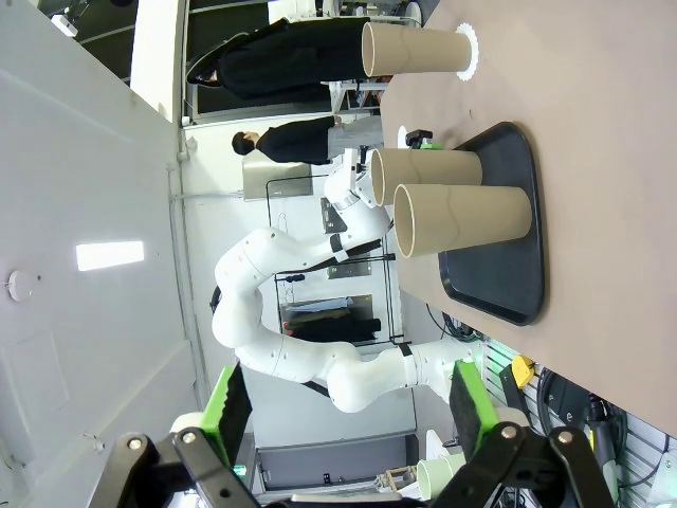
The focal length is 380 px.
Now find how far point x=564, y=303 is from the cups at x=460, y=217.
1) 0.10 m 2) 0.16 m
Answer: 2
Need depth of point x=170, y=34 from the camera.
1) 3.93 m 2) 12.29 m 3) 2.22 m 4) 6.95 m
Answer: 1
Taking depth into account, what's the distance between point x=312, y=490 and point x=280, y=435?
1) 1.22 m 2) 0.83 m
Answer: 2
